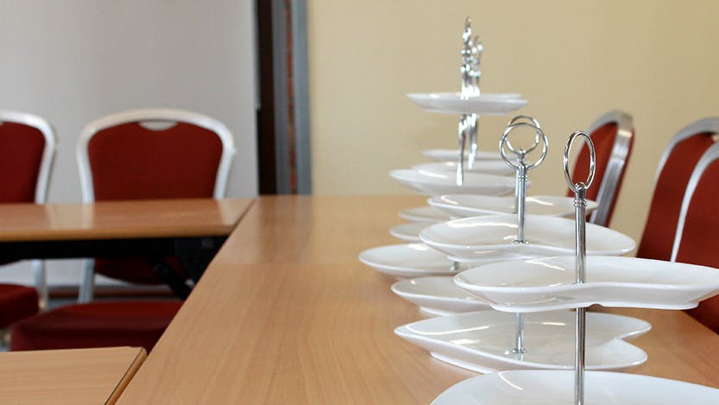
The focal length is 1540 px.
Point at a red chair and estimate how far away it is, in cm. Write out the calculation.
Location: (127, 177)
Edges: (77, 346), (180, 111)
Size in the image = √((180 - 77)² + (346 - 111)²) = 257 px
True size ≈ 60.4 cm
Depth = focal length · true size / size in the image = 1540 · 60.4 / 257 = 361.9 cm
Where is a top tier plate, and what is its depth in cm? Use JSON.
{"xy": [599, 284], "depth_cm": 132.5}
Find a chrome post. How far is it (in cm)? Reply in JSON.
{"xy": [579, 268], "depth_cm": 137.3}
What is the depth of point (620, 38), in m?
4.263
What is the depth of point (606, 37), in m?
4.263
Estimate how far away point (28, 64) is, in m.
5.138
